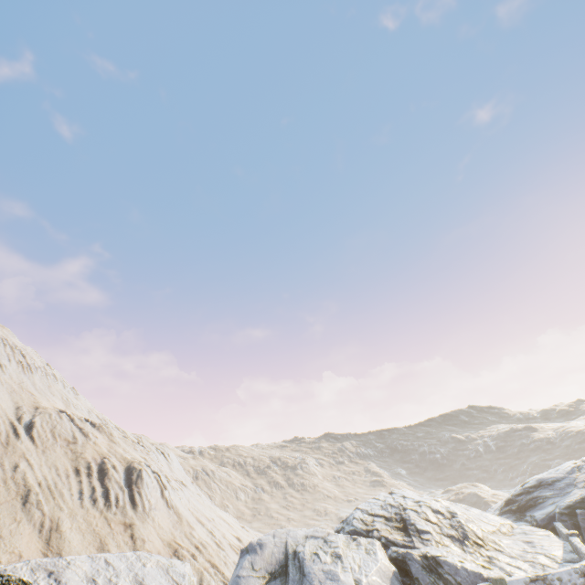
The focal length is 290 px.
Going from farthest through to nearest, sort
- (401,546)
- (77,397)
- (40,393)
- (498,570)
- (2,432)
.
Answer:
(77,397)
(40,393)
(2,432)
(401,546)
(498,570)

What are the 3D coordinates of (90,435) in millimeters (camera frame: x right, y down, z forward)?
(-29202, 20632, 42188)

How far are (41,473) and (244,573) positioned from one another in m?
28.6

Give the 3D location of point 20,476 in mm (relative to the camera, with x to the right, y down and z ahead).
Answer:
(-27789, 18822, 29891)

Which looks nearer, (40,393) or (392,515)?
(392,515)

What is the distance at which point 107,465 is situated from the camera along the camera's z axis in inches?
1428

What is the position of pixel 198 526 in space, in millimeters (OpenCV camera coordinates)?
(-11161, 27929, 34844)

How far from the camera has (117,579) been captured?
40.2ft

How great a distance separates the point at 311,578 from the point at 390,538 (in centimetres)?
811

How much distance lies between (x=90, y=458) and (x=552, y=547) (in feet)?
155

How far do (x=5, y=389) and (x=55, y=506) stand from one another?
26.6 meters

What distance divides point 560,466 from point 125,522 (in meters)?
46.6

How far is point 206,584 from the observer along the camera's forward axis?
2634cm

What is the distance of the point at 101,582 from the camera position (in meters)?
11.8

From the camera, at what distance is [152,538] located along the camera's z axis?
29281 mm

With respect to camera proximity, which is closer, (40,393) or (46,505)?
(46,505)

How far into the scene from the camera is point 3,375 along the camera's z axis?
154 feet

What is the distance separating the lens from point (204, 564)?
28656 mm

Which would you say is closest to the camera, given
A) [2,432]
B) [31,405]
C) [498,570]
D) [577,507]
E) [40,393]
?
[498,570]

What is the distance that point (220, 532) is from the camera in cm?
3744

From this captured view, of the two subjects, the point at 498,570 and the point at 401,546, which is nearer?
the point at 498,570

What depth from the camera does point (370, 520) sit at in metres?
23.6

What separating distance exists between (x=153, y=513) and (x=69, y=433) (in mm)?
17903
